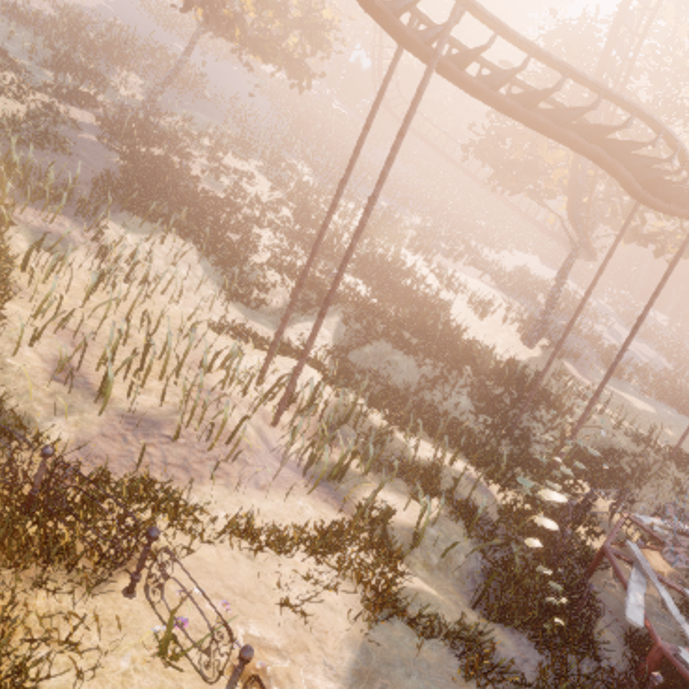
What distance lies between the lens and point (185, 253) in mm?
20210

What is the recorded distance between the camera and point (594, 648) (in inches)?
425

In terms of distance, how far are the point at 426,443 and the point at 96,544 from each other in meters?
11.0

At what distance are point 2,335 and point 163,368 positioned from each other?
10.1 feet

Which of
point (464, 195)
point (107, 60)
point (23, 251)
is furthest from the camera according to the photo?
point (464, 195)

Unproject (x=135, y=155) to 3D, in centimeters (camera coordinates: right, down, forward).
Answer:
(-935, -844, 2651)

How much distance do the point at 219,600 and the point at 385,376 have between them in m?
13.5

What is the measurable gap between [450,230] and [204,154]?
21.7m

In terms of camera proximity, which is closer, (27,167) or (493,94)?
(493,94)

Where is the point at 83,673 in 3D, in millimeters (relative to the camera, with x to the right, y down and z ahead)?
(-2834, 3555, 6543)

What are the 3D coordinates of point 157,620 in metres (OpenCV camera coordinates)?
(-2.38, 3.52, 7.69)

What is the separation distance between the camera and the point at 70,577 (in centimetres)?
769

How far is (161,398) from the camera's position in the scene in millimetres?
11987

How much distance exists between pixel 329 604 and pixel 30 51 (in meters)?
31.6

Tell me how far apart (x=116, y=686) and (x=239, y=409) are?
6795mm

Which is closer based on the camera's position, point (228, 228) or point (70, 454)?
point (70, 454)

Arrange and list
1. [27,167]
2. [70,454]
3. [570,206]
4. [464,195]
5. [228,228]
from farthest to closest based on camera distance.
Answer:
[464,195], [570,206], [228,228], [27,167], [70,454]

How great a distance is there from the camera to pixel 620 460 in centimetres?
2318

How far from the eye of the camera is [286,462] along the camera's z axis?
38.5ft

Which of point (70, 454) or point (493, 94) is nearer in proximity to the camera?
point (70, 454)

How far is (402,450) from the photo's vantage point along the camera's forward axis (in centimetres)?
1513

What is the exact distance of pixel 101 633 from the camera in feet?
23.6

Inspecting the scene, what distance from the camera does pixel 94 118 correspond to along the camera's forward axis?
2829 centimetres
